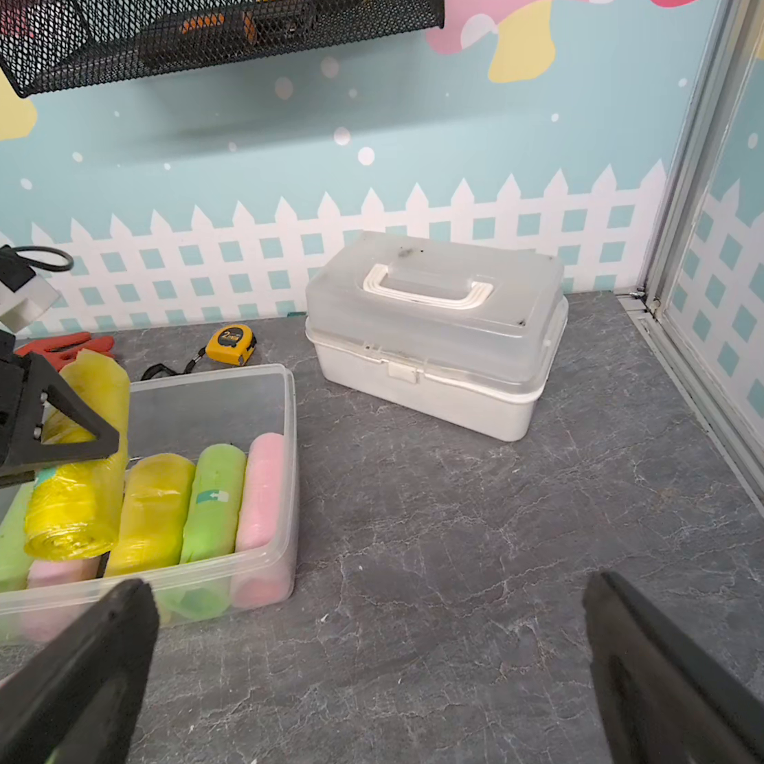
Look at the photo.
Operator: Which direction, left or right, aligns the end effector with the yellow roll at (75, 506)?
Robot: Left.
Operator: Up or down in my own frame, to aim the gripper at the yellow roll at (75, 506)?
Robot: Down.
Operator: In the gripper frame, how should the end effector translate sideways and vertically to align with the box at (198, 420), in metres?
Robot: Left: 0.183m; down: 0.196m.
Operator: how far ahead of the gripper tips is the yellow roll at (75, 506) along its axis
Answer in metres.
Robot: 0.154m.
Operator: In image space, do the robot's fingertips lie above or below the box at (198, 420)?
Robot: Below.
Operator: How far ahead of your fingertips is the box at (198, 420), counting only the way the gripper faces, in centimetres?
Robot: 35.1cm.
